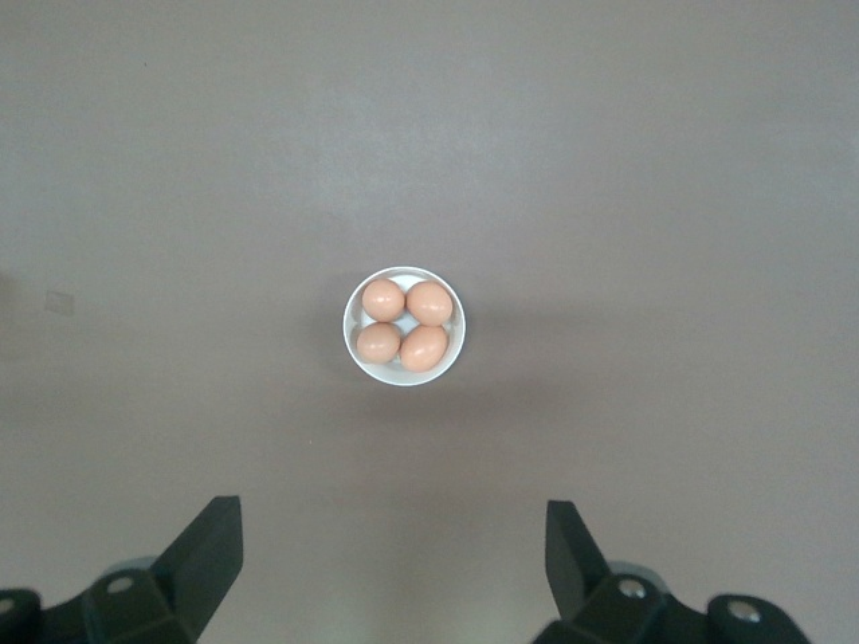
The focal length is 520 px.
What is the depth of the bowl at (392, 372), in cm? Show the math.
Physical size ≈ 12.0 cm
Edges: (344, 326), (465, 326)
Apparent size = 465 - 344 = 121 px
Depth = focal length · physical size / apparent size = 520 · 12.0 / 121 = 51.6 cm
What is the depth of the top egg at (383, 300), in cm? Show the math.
Physical size ≈ 4.1 cm
Edges: (368, 285), (398, 315)
Apparent size = √((398 - 368)² + (315 - 285)²) = 42 px
Depth = focal length · physical size / apparent size = 520 · 4.1 / 42 = 50.8 cm
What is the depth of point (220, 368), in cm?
56.1
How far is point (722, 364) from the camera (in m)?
0.57
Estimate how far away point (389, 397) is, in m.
0.57
